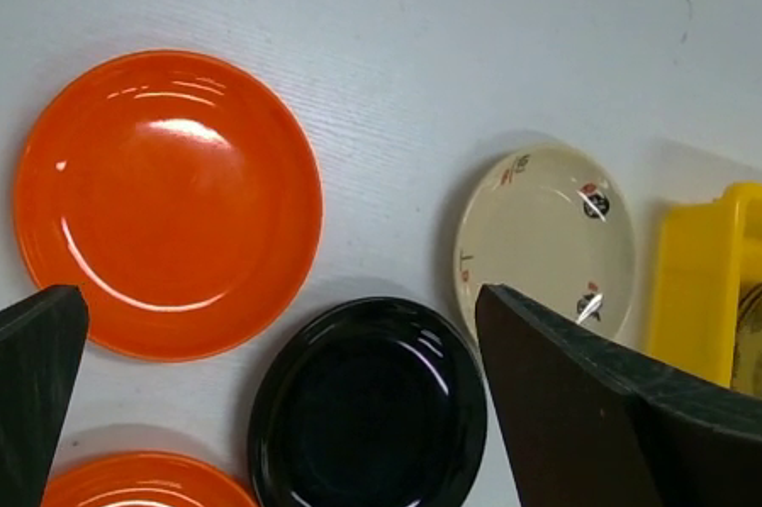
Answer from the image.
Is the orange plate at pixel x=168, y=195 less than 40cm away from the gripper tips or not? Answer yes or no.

yes

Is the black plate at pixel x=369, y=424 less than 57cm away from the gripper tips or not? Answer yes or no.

yes

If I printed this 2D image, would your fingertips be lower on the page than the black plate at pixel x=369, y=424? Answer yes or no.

no

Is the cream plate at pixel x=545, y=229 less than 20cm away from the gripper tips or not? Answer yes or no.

no

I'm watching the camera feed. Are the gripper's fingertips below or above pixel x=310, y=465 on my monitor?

above

